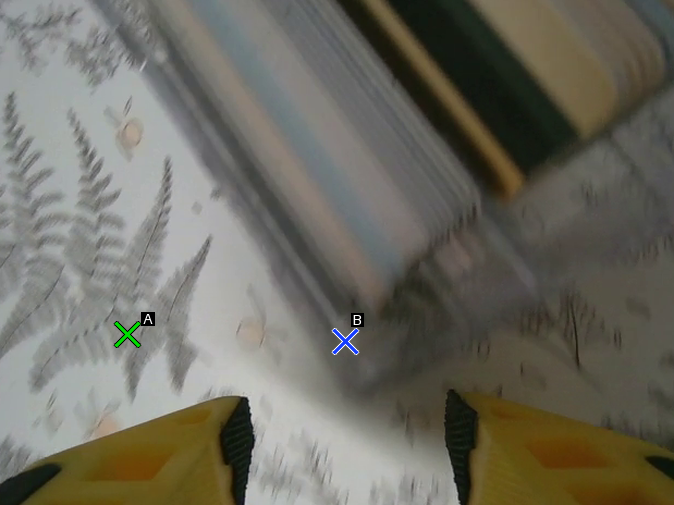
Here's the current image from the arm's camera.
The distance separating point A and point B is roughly 75mm.
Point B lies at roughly 114mm from the camera.
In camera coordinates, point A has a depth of 139mm.
